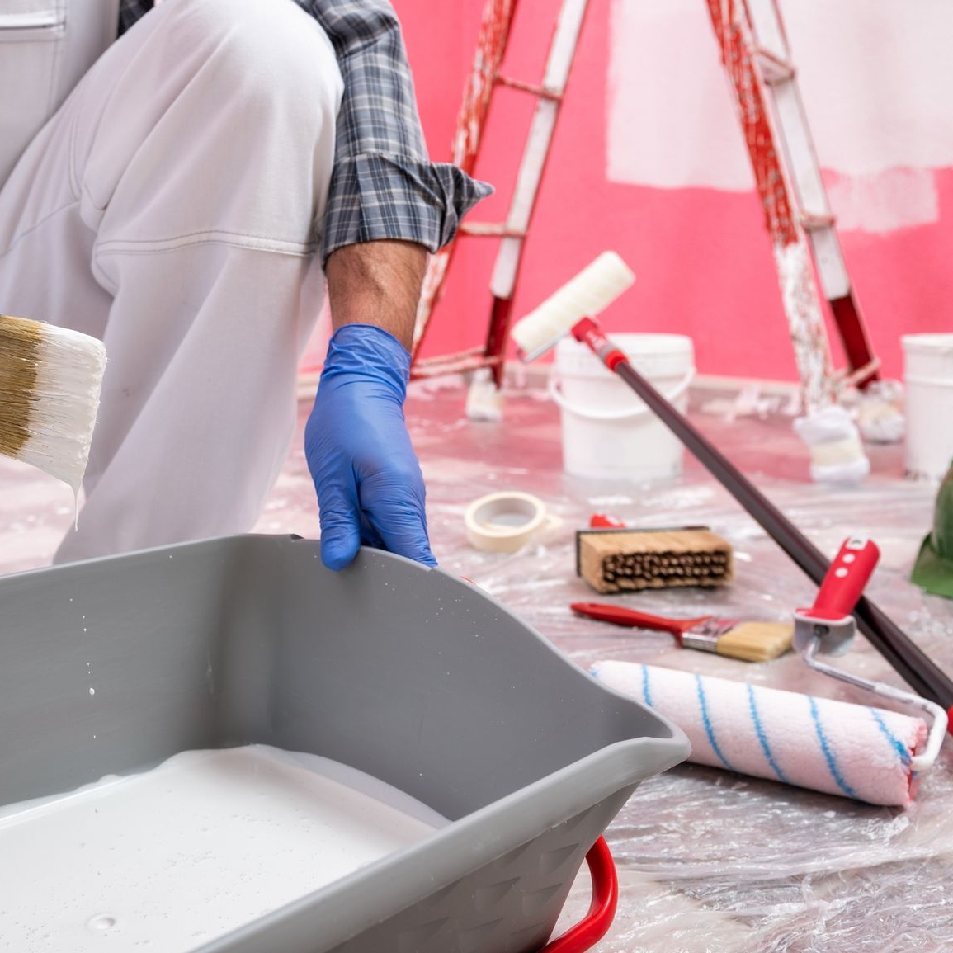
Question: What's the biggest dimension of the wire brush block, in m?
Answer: 0.16

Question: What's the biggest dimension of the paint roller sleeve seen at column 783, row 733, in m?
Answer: 0.24

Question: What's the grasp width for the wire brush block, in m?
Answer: 0.06

